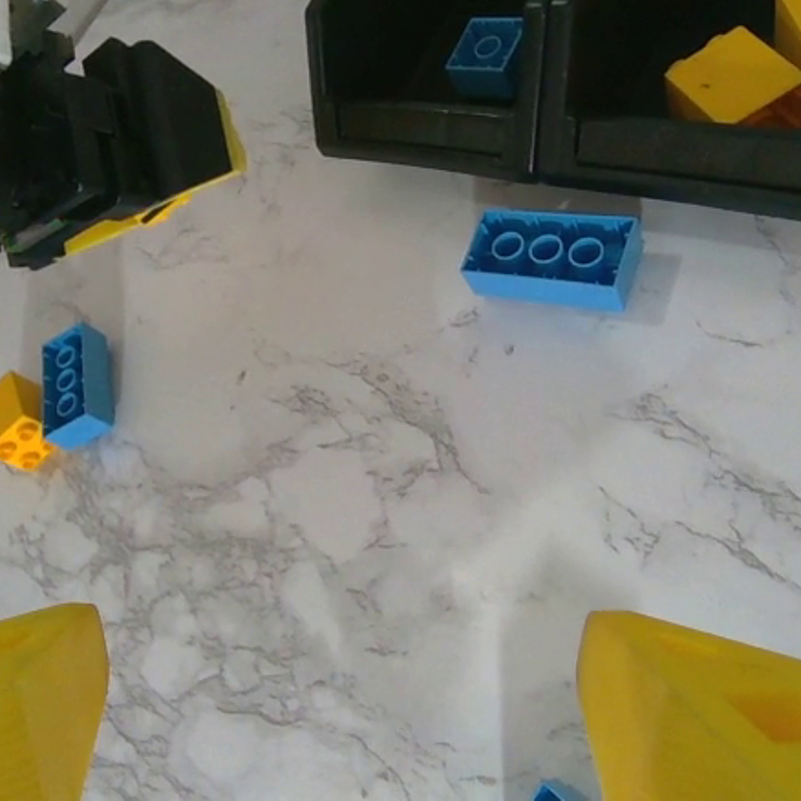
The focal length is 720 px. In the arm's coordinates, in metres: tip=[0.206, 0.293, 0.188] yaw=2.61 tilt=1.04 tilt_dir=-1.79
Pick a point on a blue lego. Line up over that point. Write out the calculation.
Blue lego: at (571, 260)
Where the gripper would land: (599, 732)
Gap right in the picture ≈ 0.022 m (measured parallel to the ground, though from here the point appears left of the landing spot)
Gap up in the picture ≈ 0.160 m
Picture right, in the arm's axes = (cos(yaw), sin(yaw)) = (cos(2.61), sin(2.61)) = (-0.862, 0.507)
Picture up, in the arm's axes = (-sin(yaw), cos(yaw)) = (-0.507, -0.862)
Move = gap right × picture right + gap up × picture up = 0.022 × (-0.862, 0.507) + 0.160 × (-0.507, -0.862) = (-0.100, -0.127) m
Target = tip + move = (0.206, 0.293) + (-0.100, -0.127) = (0.106, 0.166) m
Length of the move = √((-0.100)² + (-0.127)²) = 0.162 m
Lined up to begin with (within 0.02 m)? 0.162 ≥ 0.02, so no
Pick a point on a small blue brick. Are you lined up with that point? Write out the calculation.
Small blue brick: at (75, 361)
Where the gripper would land: (599, 732)
Gap right in the picture ≈ -0.239 m
Gap up in the picture ≈ 0.186 m
Picture right, in the arm's axes = (cos(yaw), sin(yaw)) = (cos(2.61), sin(2.61)) = (-0.862, 0.507)
Picture up, in the arm's axes = (-sin(yaw), cos(yaw)) = (-0.507, -0.862)
Move = gap right × picture right + gap up × picture up = -0.239 × (-0.862, 0.507) + 0.186 × (-0.507, -0.862) = (0.112, -0.282) m
Target = tip + move = (0.206, 0.293) + (0.112, -0.282) = (0.318, 0.011) m
Length of the move = √(0.112² + (-0.282)²) = 0.303 m
Lined up (within 0.02 m)? 0.303 ≥ 0.02, so no
